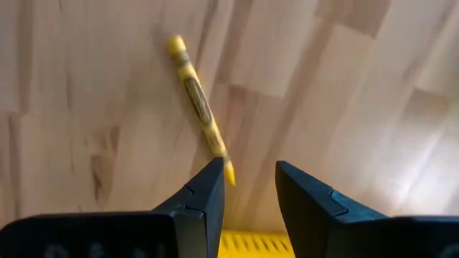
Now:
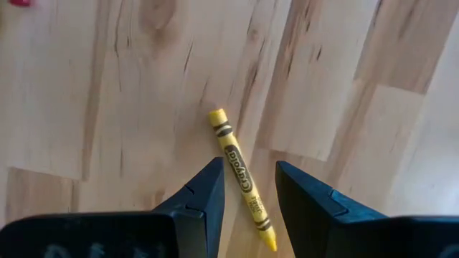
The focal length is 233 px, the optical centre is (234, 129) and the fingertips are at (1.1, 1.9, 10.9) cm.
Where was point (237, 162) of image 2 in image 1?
[197, 95]
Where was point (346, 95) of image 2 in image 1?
[305, 32]
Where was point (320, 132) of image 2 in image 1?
[279, 70]
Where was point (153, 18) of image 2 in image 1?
out of view
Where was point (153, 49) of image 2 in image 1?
out of view
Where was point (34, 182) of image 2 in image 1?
out of view
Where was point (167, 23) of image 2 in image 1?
out of view
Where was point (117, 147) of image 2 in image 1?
[61, 75]
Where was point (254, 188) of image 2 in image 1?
[214, 123]
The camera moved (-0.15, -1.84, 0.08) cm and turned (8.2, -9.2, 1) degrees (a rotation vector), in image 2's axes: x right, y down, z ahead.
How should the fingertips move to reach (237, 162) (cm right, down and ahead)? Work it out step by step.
In image 1: (197, 95)
Lens distortion: small
Without the rotation = (197, 95) rotated by (-8.2, 9.2, -1) degrees = (235, 129)
Disparity in y = 129 - 162 = -33 px
Pixels from centre = 129 - 129 = 0 px
Depth = (focal length * move down - pixels from centre * move ahead) / disparity = (233 * (-1.84) - 0 * 0.08) / (-33) = (-428.72 - 0) / (-33) = -428.72 / (-33) = 13.0 cm
Right of the camera = (x - centre x) * depth / focal length = (237 - 234) * 13.0 / 233 = 0.2 cm
Down from the camera = (y - centre y) * depth / focal length = (162 - 129) * 13.0 / 233 = 1.8 cm
Offset = (right, down, depth) - fingertips = (0.2, 1.8, 13.0) - (1.1, 1.9, 10.9) = (-0.9, -0.1, 2.1) cm
Between the fingers? no
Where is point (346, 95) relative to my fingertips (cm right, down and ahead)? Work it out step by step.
In image 1: (305, 32)
Lens distortion: small
Without the rotation = (305, 32) rotated by (-8.2, 9.2, -1) degrees = (342, 63)
Disparity in y = 63 - 95 = -32 px
Pixels from centre = 63 - 129 = -66 px
Depth = (focal length * move down - pixels from centre * move ahead) / disparity = (233 * (-1.84) - (-66) * 0.08) / (-32) = (-428.72 - (-5.28)) / (-32) = -423.44 / (-32) = 13.2 cm
Right of the camera = (x - centre x) * depth / focal length = (346 - 234) * 13.2 / 233 = 6.3 cm
Down from the camera = (y - centre y) * depth / focal length = (95 - 129) * 13.2 / 233 = -1.9 cm
Offset = (right, down, depth) - fingertips = (6.3, -1.9, 13.2) - (1.1, 1.9, 10.9) = (5.2, -3.8, 2.3) cm
Between the fingers? no
